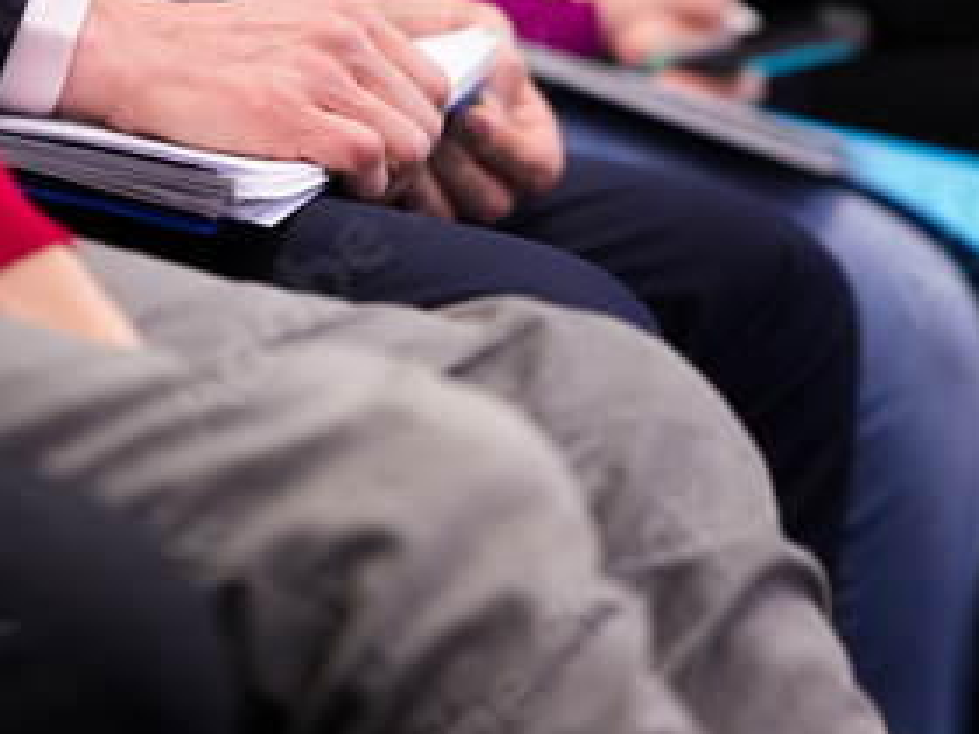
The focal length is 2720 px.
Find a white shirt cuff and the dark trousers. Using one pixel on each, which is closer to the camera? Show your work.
White shirt cuff: pixel (43, 40), depth ≈ 112.4 cm
Dark trousers: pixel (617, 270), depth ≈ 124.5 cm
Compare the depths: 112.4 < 124.5
Closer: white shirt cuff
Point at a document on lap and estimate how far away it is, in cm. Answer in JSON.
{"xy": [917, 183], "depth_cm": 143.7}
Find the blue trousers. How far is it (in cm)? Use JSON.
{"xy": [907, 431], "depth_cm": 137.0}
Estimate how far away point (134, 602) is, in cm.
85.7
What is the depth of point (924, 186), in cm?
143.7
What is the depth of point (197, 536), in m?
0.90
